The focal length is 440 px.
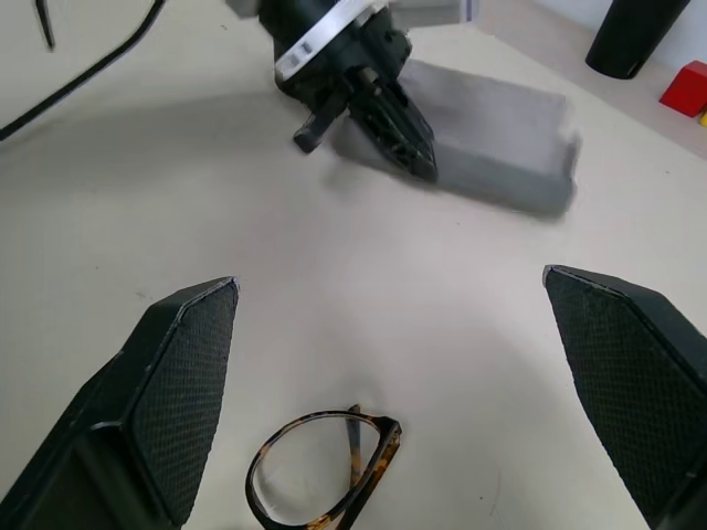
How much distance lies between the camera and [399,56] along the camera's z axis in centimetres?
25.9

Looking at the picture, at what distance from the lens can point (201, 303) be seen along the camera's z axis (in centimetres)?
8.0

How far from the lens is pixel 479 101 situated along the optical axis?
1.075 ft

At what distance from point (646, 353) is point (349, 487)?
0.437 feet

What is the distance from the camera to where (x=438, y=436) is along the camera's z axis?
0.185 m

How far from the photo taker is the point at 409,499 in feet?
0.553

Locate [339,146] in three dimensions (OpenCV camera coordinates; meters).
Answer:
(-0.006, -0.084, 0.309)

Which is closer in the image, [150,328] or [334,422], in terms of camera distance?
[150,328]

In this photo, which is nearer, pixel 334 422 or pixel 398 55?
pixel 334 422

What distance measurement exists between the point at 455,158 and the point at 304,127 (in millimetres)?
101

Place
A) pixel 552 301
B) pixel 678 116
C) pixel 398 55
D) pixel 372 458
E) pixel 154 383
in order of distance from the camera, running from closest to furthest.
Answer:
pixel 154 383 → pixel 552 301 → pixel 372 458 → pixel 398 55 → pixel 678 116

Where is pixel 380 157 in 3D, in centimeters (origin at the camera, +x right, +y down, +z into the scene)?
(2.3, -7.5, 30.5)

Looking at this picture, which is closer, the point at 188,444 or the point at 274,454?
the point at 188,444

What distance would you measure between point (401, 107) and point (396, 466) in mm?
199

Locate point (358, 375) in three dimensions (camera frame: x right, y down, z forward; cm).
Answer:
(0.5, 5.1, 20.0)

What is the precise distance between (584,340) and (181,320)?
0.247 feet

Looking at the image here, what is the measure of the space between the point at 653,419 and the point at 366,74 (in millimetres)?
225

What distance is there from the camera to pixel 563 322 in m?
0.094

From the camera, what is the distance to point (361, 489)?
0.536 feet

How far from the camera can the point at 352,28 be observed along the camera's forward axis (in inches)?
9.36

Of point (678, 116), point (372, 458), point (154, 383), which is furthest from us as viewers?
point (678, 116)

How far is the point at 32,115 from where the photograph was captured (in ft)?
0.908

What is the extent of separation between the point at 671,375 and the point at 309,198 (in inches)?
9.01
